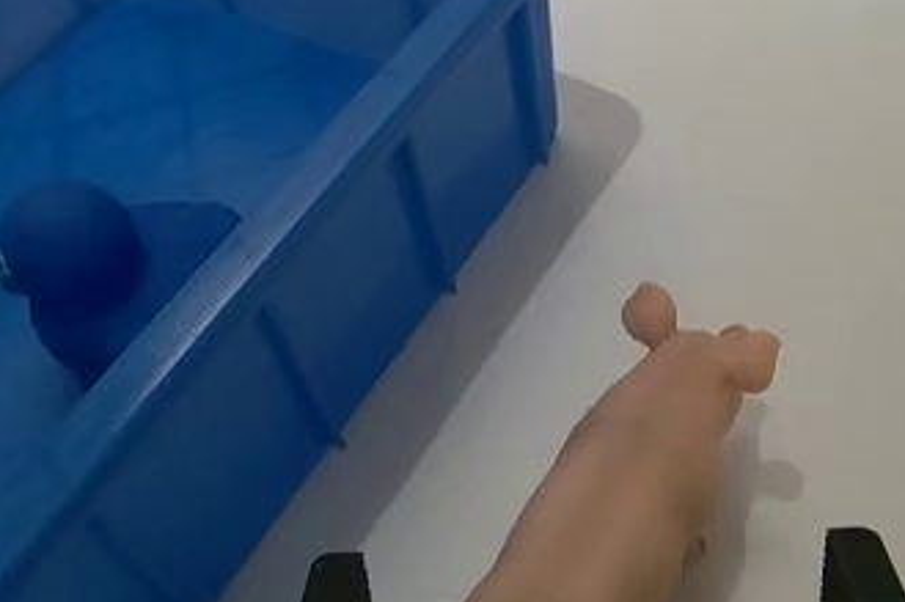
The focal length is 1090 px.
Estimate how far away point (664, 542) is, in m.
0.178
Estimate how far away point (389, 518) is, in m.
0.229
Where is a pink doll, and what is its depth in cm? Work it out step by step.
Pixel: (598, 515)
Edges: (526, 503), (682, 579)
Size in the image = sqrt((682 - 526)^2 + (579 - 503)^2) = 174 px
Physical size: about 2.9 cm
Distance = focal length * physical size / size in the image = 1090 * 2.9 / 174 = 18.2 cm
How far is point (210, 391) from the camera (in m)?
0.186
